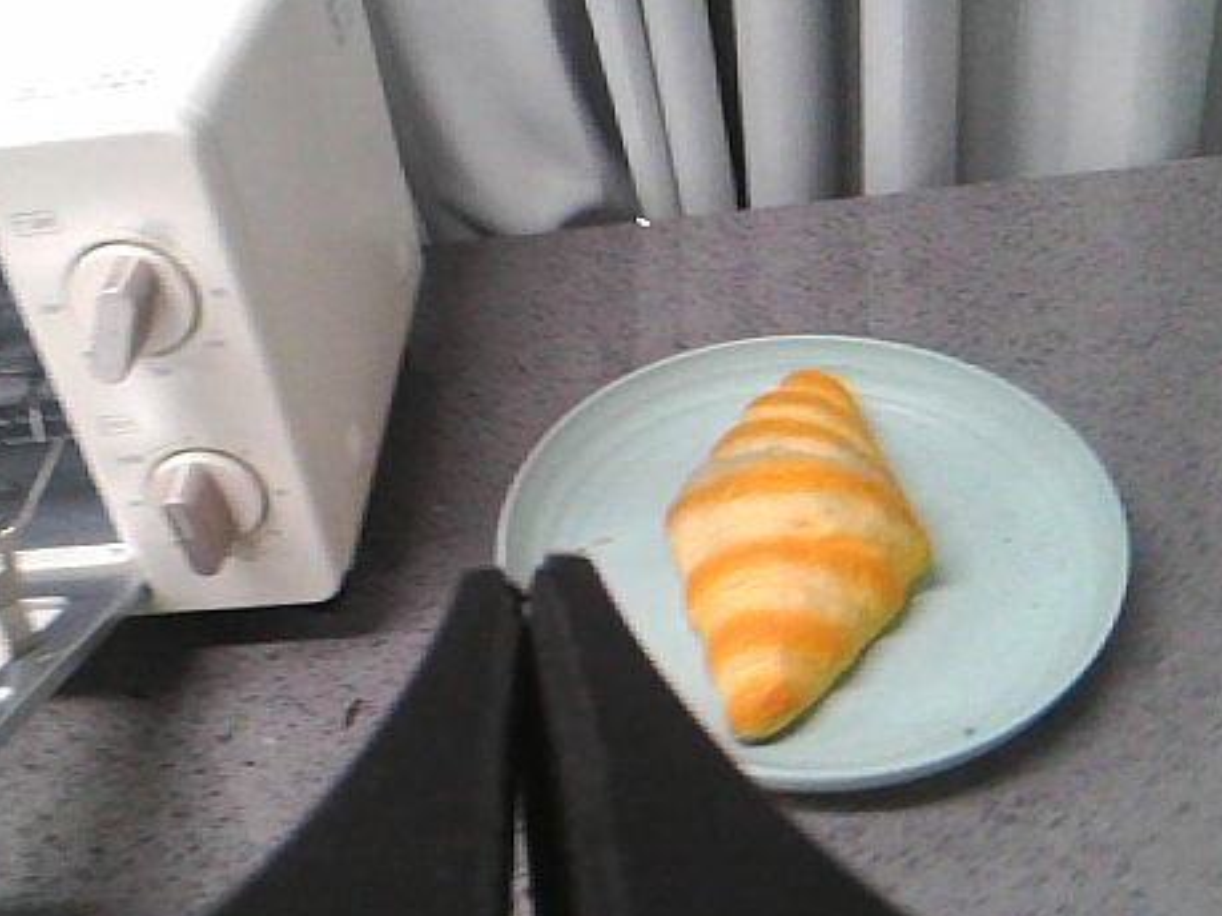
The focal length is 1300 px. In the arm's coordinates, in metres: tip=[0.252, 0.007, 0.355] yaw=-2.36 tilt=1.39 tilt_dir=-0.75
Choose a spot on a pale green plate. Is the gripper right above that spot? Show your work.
Pale green plate: at (1002, 493)
Spot straight below the gripper: below the picture
Error right in the picture ≈ 0.119 m
Error up in the picture ≈ 0.266 m
Picture right, in the arm's axes = (cos(yaw), sin(yaw)) = (cos(-2.36), sin(-2.36)) = (-0.710, -0.704)
Picture up, in the arm's axes = (-sin(yaw), cos(yaw)) = (0.704, -0.710)
Move = error right × picture right + error up × picture up = 0.119 × (-0.710, -0.704) + 0.266 × (0.704, -0.710) = (0.103, -0.273) m
New position = tip + move = (0.252, 0.007) + (0.103, -0.273) = (0.355, -0.266) m
Length of the move = √(0.103² + (-0.273)²) = 0.292 m
Lined up (within 0.02 m)? 0.292 ≥ 0.02, so no
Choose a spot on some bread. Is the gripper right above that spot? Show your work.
Bread: at (794, 541)
Spot straight below the gripper: below the picture
Error right in the picture ≈ 0.043 m
Error up in the picture ≈ 0.221 m
Picture right, in the arm's axes = (cos(yaw), sin(yaw)) = (cos(-2.36), sin(-2.36)) = (-0.710, -0.704)
Picture up, in the arm's axes = (-sin(yaw), cos(yaw)) = (0.704, -0.710)
Move = error right × picture right + error up × picture up = 0.043 × (-0.710, -0.704) + 0.221 × (0.704, -0.710) = (0.125, -0.187) m
New position = tip + move = (0.252, 0.007) + (0.125, -0.187) = (0.377, -0.180) m
Length of the move = √(0.125² + (-0.187)²) = 0.225 m
Lined up (within 0.02 m)? 0.225 ≥ 0.02, so no
